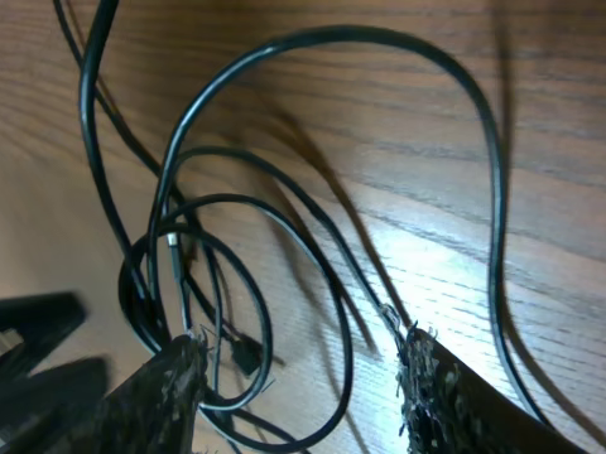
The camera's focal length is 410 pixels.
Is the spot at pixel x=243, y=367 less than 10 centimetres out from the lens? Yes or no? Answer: no
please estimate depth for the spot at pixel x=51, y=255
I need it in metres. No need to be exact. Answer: The camera is 0.36 metres from the spot at pixel x=51, y=255.
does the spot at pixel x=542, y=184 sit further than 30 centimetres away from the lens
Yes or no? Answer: no
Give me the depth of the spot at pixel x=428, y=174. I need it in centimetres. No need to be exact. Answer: It's roughly 17 centimetres from the lens.
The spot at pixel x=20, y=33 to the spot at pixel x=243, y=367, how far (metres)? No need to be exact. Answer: Around 0.28 metres, point to point.
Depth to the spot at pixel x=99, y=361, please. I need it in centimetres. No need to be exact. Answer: Around 14 centimetres.
